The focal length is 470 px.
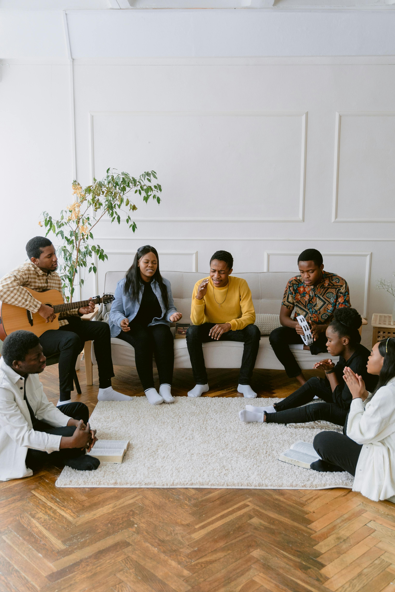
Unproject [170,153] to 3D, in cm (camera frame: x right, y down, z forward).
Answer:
(-23, -123, 403)

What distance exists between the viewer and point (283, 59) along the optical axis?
3867 mm

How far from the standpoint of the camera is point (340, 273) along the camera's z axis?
13.7ft

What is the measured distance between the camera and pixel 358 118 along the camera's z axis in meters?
3.95

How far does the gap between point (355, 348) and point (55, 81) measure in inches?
131

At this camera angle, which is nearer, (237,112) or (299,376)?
(299,376)

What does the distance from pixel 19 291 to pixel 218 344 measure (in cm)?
137

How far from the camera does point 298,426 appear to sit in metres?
2.79

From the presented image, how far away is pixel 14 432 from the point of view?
216 centimetres

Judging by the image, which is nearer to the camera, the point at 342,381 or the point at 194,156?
the point at 342,381

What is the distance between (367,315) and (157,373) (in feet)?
6.35

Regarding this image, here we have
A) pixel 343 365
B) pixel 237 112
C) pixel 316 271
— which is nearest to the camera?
pixel 343 365

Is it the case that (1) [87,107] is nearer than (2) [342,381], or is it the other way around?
(2) [342,381]

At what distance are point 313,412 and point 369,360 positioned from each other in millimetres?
652

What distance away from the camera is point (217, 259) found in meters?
3.28

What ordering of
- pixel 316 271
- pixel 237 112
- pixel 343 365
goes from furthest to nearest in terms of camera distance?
pixel 237 112
pixel 316 271
pixel 343 365

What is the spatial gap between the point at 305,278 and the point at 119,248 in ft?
5.59

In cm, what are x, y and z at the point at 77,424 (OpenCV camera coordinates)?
(-60, 64, 239)

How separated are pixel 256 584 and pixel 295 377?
210 centimetres

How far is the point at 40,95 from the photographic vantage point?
4.03m

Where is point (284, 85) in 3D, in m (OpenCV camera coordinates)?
(0.74, -1.79, 3.91)

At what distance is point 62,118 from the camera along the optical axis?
13.3 feet

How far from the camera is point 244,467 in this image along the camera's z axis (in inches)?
92.1
